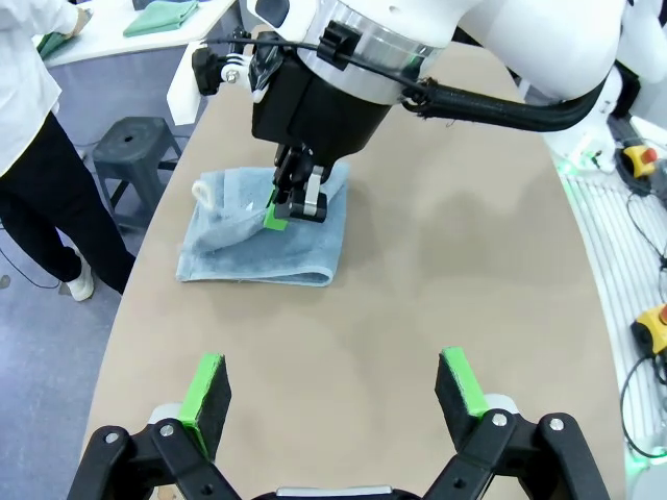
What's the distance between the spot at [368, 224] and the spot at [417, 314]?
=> approx. 128 mm
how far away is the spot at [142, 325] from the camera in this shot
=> approx. 371 mm
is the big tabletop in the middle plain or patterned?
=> plain
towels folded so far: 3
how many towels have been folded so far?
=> 3 towels have been folded so far.
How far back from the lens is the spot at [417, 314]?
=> approx. 399 mm
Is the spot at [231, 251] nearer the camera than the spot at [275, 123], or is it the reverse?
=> the spot at [275, 123]
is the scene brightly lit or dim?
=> it's brightly lit, with some white areas looking washed out.
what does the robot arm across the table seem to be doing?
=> it seems to be handling or folding a light blue cloth on the table.
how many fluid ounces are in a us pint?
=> 16 fluid ounces
